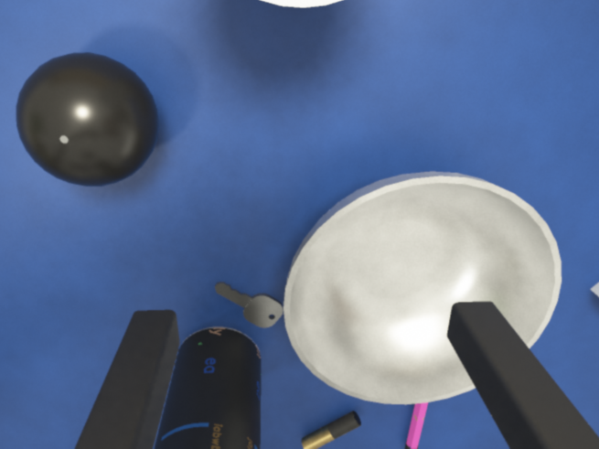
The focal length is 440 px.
Question: pointing line of jaws within 42 millimeters of the key
Write 1 for yes and 0 for no.
Answer: 0

Question: closer to the fingers: the battery or the bowl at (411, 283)
Answer: the bowl

Question: What's the forward offset of the spot at (318, 253) from the fingertips along the tool axis? No need to be exact.
Answer: 121 millimeters

